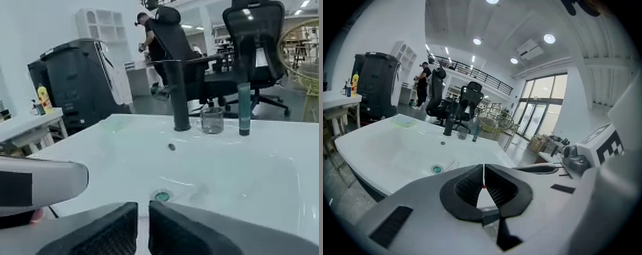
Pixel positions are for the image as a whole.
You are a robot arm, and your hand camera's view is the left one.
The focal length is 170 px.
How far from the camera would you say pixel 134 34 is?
11.089 feet

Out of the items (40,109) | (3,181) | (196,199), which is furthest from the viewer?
(40,109)

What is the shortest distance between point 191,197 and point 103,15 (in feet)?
11.385

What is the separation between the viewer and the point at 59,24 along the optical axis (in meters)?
2.167

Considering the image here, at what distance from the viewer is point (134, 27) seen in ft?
11.091

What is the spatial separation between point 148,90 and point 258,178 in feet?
10.992

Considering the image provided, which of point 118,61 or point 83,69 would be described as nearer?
point 83,69

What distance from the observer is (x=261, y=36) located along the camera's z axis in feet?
3.798

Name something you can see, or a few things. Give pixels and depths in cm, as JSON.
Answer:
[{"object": "drain", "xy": [161, 196], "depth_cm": 40.3}]

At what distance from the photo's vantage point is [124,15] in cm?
316.0

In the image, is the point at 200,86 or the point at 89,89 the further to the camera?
the point at 89,89

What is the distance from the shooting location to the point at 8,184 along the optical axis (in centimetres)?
6.5

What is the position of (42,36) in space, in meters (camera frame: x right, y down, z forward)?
(-1.751, -1.391, 1.975)

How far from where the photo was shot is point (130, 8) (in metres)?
3.284

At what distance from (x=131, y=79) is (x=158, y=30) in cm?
227.0

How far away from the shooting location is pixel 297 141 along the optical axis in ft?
0.940

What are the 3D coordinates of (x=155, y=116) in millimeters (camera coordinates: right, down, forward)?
(-13, -39, 564)

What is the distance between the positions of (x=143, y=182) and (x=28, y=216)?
1.222 feet
